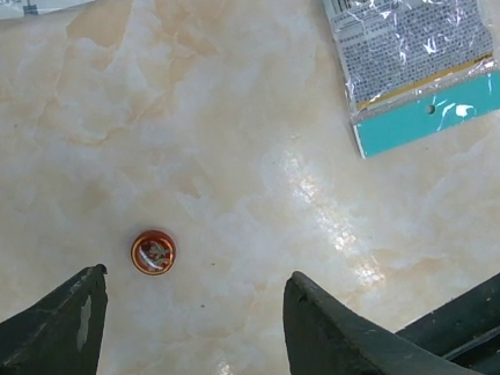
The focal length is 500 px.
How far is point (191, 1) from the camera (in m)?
0.261
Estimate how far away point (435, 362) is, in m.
0.083
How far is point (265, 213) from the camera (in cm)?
28.5
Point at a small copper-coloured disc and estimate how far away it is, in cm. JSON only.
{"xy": [152, 249], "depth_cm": 29.1}
